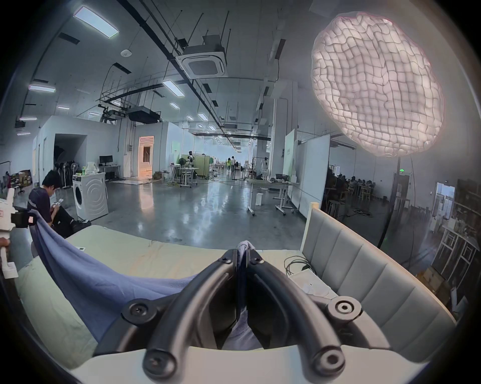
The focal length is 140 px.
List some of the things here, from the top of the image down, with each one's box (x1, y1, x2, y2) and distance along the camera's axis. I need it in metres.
1. ceiling air conditioner: [127, 106, 160, 124]; 5.012 m
2. white partition board: [291, 135, 330, 217]; 2.872 m
3. black cable: [284, 255, 317, 276]; 0.882 m

